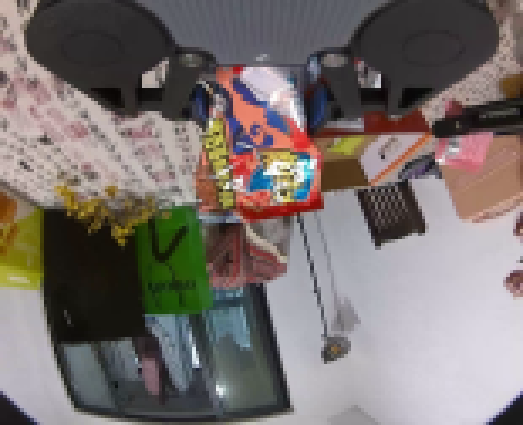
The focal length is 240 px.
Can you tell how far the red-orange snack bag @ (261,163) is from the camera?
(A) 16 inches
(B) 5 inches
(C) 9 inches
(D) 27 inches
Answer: (B)
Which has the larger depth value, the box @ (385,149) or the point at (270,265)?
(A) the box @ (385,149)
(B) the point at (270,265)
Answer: (B)
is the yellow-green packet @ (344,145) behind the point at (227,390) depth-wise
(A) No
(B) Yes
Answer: (A)
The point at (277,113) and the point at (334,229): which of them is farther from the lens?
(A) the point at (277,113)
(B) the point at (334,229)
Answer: (B)
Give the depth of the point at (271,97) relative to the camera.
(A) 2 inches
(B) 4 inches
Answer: (B)
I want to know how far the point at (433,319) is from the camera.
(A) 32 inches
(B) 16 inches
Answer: (A)
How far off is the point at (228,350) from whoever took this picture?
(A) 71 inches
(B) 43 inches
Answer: (A)
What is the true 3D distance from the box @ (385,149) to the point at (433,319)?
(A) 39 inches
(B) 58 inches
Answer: (A)
